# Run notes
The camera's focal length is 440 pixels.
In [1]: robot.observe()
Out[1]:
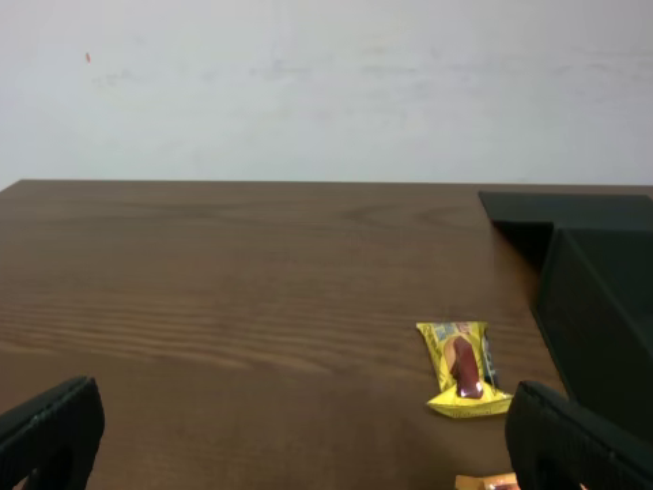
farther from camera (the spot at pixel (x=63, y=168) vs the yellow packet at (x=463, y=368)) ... The spot at pixel (x=63, y=168)
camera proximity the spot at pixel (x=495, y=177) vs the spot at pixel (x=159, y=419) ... The spot at pixel (x=159, y=419)
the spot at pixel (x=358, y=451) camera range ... 10.6 inches
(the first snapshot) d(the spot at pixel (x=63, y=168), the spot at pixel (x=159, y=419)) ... 22.8 inches
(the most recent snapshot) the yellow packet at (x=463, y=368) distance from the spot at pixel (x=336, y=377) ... 3.4 inches
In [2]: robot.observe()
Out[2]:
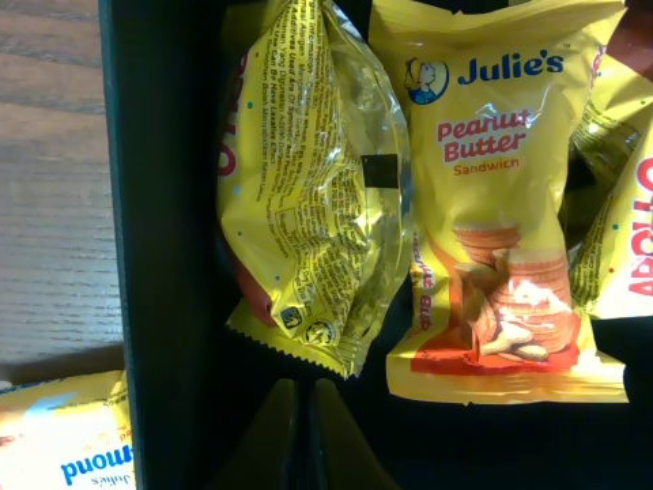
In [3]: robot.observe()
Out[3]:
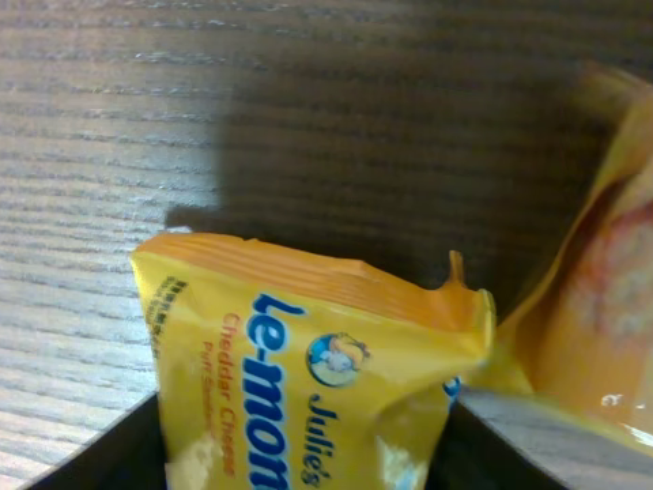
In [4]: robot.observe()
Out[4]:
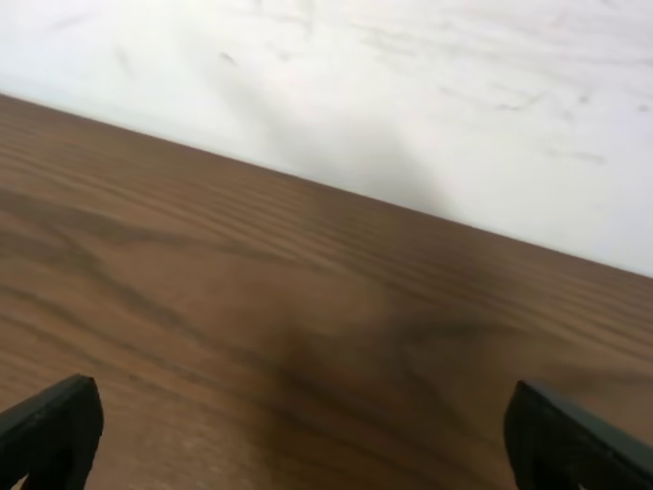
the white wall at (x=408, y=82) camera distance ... 10.6 inches
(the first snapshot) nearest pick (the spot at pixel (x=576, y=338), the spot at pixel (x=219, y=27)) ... The spot at pixel (x=576, y=338)
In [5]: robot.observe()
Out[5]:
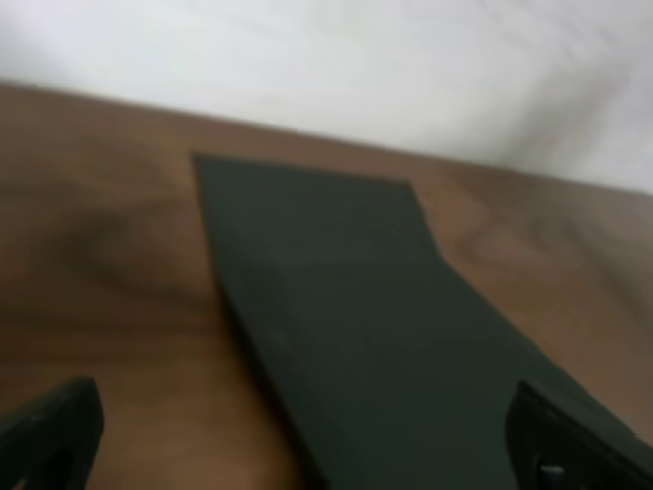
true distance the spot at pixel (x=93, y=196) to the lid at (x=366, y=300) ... 7.0 inches
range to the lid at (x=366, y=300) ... 11.8 inches
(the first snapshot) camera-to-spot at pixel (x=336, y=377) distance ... 12.5 inches
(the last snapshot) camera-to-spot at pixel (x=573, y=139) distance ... 21.6 inches
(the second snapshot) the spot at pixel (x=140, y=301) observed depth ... 3.2 inches
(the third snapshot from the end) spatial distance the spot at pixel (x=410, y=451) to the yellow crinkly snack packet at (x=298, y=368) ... 0.9 inches
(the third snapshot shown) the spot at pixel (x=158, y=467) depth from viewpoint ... 2.7 inches
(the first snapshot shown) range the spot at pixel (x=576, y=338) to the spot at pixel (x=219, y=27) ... 21.4 inches
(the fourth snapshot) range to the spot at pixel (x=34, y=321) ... 8.9 inches
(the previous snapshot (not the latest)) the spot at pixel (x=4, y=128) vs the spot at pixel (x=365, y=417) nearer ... The spot at pixel (x=365, y=417)
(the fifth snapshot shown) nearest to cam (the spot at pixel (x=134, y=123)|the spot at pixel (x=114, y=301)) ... The spot at pixel (x=114, y=301)
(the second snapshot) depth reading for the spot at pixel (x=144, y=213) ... 3.3 inches
